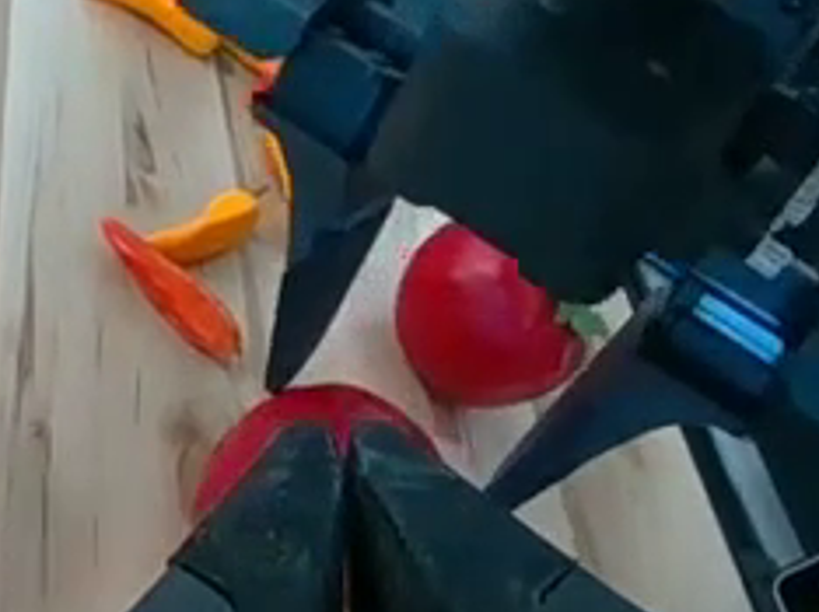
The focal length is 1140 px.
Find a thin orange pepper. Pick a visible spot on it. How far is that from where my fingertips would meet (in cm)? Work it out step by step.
Where the fingertips would meet: pixel (350, 480), depth ≈ 11.0 cm
Thin orange pepper: pixel (180, 295), depth ≈ 35.0 cm
Forward = object depth - fingertip depth = 35.0 - 11.0 = 24.0 cm
Right of the fingertips ≈ -3.0 cm
Down from the fingertips ≈ -1.5 cm
Straight-line distance = sqrt(forward^2 + right^2 + down^2) = sqrt(24.0^2 + (-3.0)^2 + (-1.5)^2) = 24.2 cm
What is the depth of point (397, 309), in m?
0.397
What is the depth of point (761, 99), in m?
0.186
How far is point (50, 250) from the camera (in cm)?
34.3
